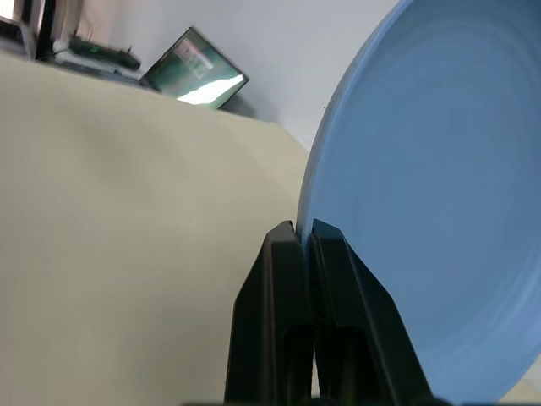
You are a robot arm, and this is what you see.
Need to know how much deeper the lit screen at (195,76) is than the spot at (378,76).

697 mm.

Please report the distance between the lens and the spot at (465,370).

156 mm.

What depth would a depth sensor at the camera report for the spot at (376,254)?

129 mm.

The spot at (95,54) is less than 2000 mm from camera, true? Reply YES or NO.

YES.

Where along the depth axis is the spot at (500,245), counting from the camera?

167 mm.

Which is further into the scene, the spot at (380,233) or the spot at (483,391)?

The spot at (483,391).

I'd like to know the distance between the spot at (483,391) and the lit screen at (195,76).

809 mm.

